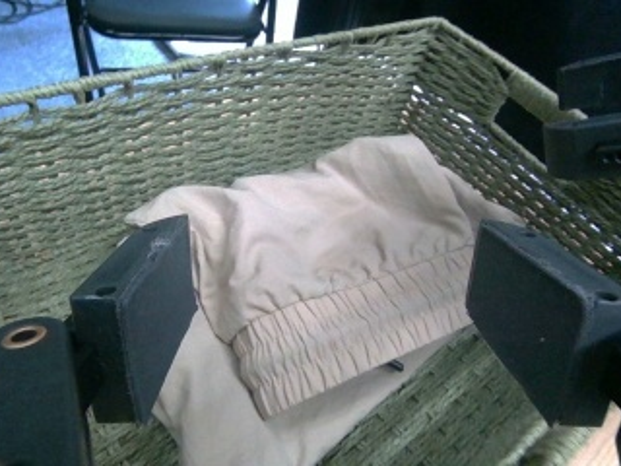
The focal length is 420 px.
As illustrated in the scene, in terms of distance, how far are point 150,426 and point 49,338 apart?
7.39 inches

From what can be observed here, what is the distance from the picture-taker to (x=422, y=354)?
27.5cm

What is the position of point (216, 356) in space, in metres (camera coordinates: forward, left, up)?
(0.218, 0.049, -0.064)

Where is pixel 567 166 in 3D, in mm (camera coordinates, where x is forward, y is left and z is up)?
(172, -103, 27)

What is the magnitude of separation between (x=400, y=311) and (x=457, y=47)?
234mm

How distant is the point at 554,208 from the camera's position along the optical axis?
34.3 cm

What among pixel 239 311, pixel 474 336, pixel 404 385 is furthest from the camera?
pixel 474 336

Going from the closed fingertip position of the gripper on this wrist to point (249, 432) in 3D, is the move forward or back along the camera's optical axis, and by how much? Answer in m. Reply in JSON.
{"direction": "forward", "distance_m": 0.087}

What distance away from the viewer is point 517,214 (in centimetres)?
36.8

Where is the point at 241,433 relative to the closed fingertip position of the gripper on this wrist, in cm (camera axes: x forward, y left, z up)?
(8.3, 3.8, -8.7)

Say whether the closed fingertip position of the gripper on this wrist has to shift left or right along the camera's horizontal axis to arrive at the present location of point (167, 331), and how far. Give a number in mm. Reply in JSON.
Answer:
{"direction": "left", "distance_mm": 34}

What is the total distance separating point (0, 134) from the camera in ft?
0.659

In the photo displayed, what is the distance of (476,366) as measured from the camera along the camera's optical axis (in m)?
0.291

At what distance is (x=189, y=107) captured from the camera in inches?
10.27

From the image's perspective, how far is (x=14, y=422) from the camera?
4.8 centimetres

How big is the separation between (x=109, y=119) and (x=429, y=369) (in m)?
0.251

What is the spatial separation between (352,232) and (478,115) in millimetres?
160

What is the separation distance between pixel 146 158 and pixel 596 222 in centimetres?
32.7

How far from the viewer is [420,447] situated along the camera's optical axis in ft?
0.818

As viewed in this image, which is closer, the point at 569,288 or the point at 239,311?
the point at 569,288

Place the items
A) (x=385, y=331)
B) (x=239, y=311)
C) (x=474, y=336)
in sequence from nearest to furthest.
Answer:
1. (x=239, y=311)
2. (x=385, y=331)
3. (x=474, y=336)

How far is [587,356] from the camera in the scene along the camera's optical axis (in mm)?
71

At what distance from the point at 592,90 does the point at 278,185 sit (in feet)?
0.643

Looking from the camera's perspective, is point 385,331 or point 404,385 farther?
point 404,385

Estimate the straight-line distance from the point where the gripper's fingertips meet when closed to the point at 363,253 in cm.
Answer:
18.0

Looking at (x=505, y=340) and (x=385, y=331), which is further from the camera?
(x=385, y=331)

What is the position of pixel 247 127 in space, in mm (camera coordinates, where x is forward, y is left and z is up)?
(304, 46, 77)
